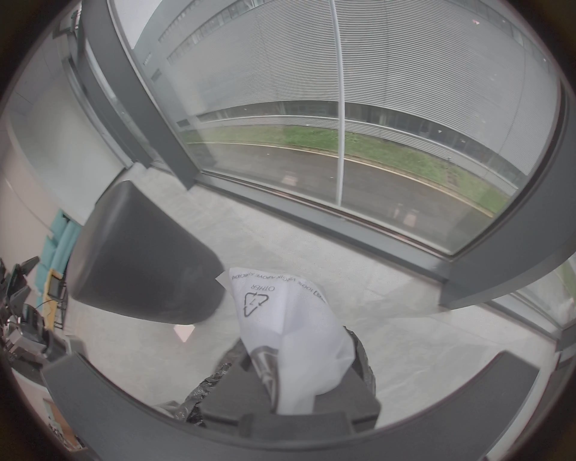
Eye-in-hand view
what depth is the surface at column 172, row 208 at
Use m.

0.903 m

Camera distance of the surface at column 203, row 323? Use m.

0.491 m

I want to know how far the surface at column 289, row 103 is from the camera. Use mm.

321 mm

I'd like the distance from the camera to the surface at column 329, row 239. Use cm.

56.4 cm

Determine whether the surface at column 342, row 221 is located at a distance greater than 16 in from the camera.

yes

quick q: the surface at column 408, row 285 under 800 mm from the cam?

yes

